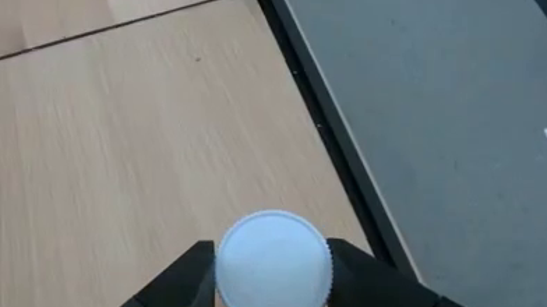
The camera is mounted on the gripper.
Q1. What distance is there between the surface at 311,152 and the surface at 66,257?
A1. 97 millimetres

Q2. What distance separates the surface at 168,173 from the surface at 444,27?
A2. 1081 millimetres

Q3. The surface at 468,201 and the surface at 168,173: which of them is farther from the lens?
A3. the surface at 468,201

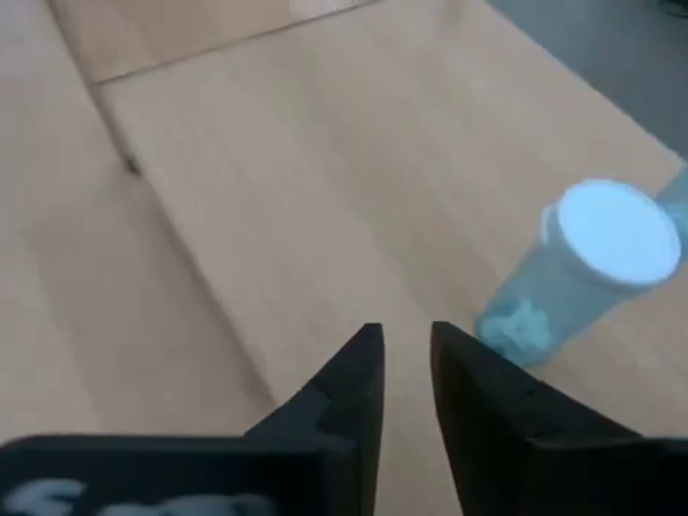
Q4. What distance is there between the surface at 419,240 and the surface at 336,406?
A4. 106 millimetres

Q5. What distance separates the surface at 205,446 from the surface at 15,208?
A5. 226 millimetres

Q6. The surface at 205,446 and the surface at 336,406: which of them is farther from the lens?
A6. the surface at 336,406

